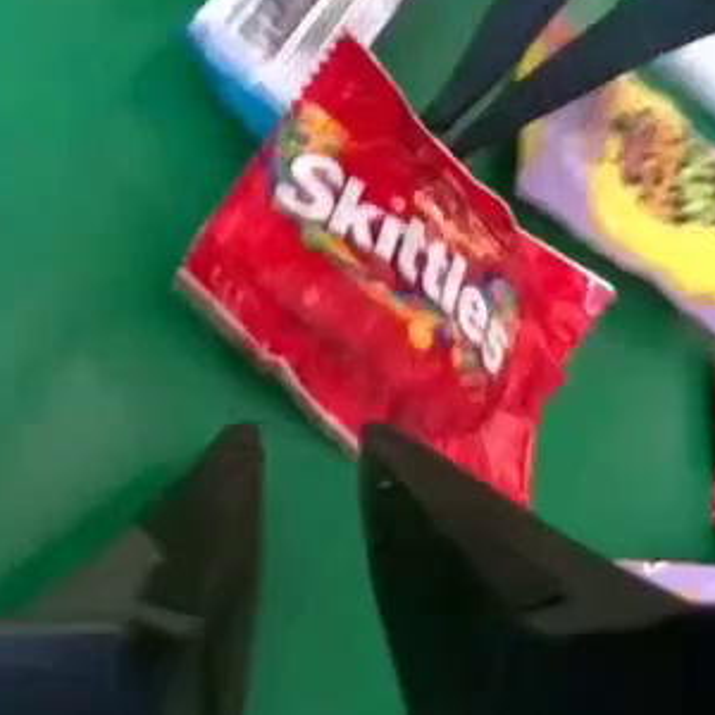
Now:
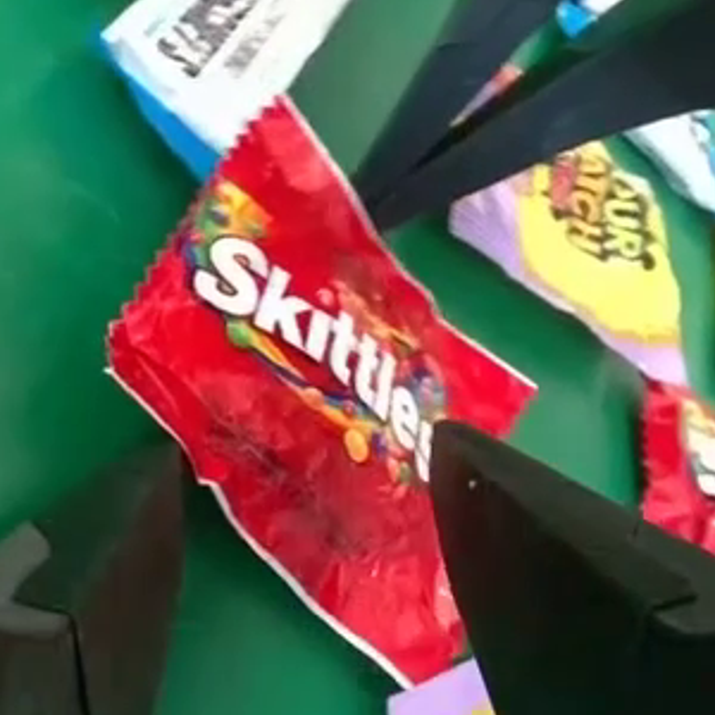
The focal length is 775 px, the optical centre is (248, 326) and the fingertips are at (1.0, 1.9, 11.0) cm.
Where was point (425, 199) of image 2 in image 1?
[496, 124]
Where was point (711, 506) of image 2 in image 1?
out of view
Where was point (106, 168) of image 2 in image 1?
[189, 146]
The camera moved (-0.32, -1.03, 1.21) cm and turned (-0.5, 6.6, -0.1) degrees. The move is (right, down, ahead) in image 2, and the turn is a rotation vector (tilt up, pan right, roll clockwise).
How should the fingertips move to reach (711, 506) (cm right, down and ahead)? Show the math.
Match in image 1: out of view, so can't triangulate
Depth ~ 18.4 cm
Right of the camera = (x - centre x) * depth / focal length = (711 - 248) * 18.4 / 775 = 11.0 cm
Down from the camera = (y - centre y) * depth / focal length = (506 - 326) * 18.4 / 775 = 4.3 cm
From the fingertips = (right, down, depth) - fingertips = (11.0, 4.3, 18.4) - (1.0, 1.9, 11.0) = (10.0, 2.4, 7.4) cm
Would closing now pinch that exact spot? no
